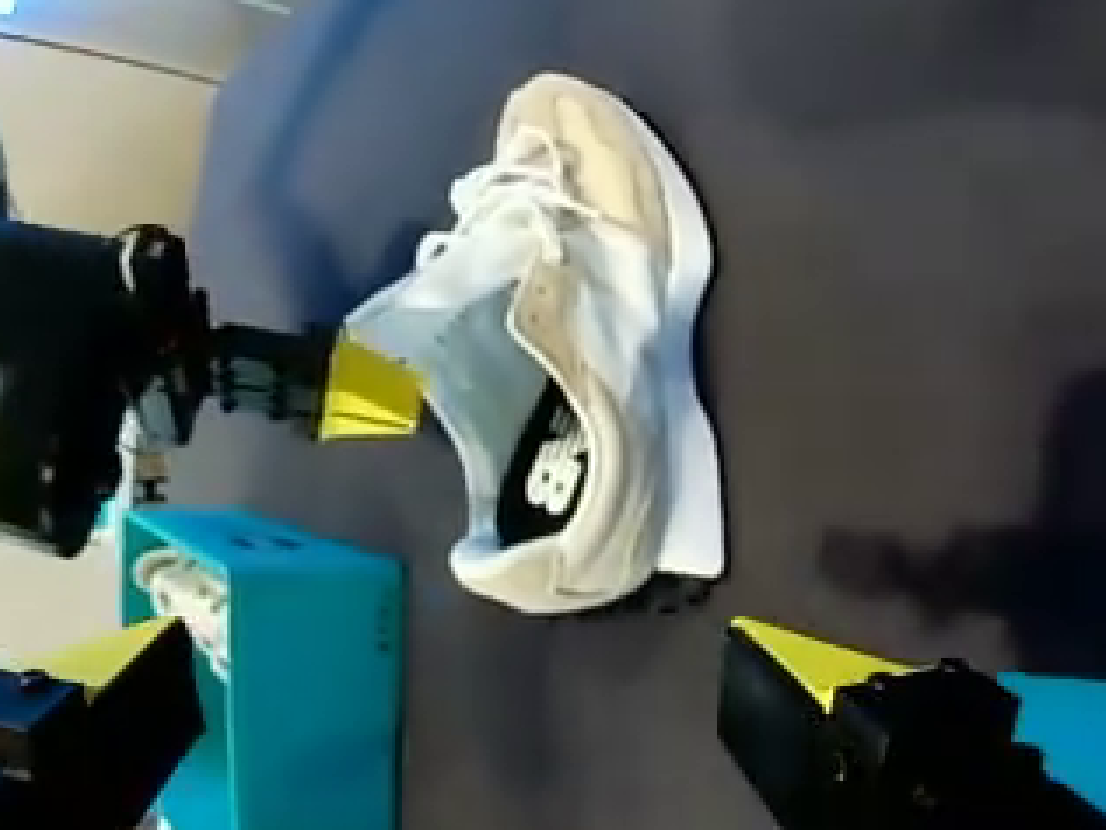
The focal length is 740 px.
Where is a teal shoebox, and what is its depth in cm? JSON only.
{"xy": [281, 800], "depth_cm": 45.0}
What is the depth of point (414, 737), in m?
0.503
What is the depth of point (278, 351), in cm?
26.0
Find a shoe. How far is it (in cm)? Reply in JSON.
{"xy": [547, 316], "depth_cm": 30.1}
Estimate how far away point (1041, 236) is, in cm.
22.0
